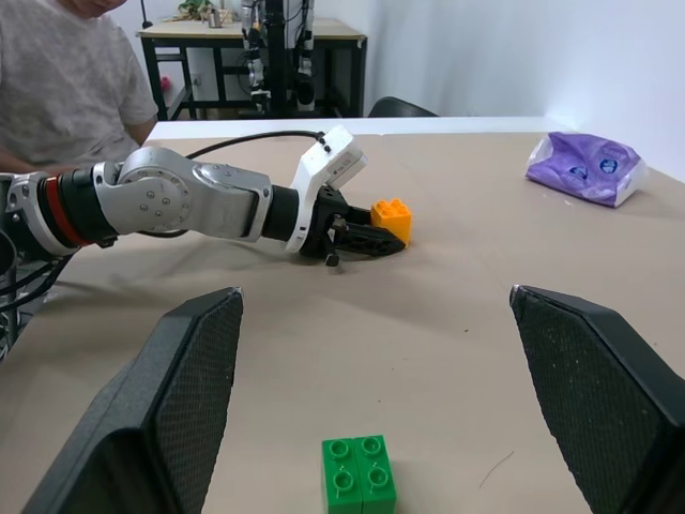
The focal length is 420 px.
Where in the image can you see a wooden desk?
[193, 30]

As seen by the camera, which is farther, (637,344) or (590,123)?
(590,123)

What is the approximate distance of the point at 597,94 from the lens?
2.436 feet

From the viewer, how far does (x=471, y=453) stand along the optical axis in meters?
0.234

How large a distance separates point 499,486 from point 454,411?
0.160 ft

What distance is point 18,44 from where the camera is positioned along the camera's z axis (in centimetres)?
83.9

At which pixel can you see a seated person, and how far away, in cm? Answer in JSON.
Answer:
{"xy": [65, 74], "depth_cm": 90.3}

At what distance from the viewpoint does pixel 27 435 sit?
0.238m

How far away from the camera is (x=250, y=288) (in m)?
0.356

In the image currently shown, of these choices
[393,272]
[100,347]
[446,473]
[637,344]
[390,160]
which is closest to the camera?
[637,344]

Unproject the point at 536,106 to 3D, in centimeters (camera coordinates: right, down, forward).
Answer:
(43.0, -31.9, 90.4)

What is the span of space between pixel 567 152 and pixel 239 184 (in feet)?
1.515

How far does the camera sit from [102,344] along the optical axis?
0.299 metres

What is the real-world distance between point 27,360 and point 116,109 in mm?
912

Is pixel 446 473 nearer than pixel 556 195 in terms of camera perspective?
Yes

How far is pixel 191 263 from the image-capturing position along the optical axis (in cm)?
38.4

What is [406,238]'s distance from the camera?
42.1cm

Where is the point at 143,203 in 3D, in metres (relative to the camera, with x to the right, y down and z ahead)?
(-0.141, -0.038, 0.310)

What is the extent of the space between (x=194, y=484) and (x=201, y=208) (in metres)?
0.283
